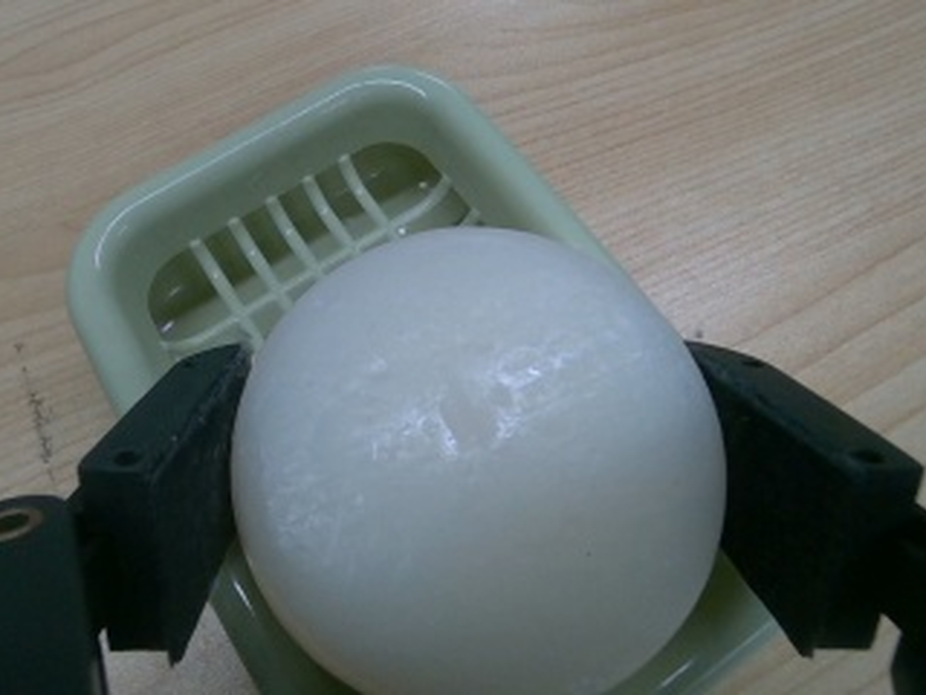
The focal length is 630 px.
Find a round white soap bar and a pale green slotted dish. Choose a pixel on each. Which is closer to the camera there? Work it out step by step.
Round white soap bar: at (478, 444), depth ≈ 6.9 cm
Pale green slotted dish: at (374, 163), depth ≈ 13.3 cm
Compare the depths: 6.9 < 13.3
Closer to the camera: round white soap bar
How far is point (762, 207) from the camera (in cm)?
14.9
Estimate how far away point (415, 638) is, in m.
0.07
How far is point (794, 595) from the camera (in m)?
0.07
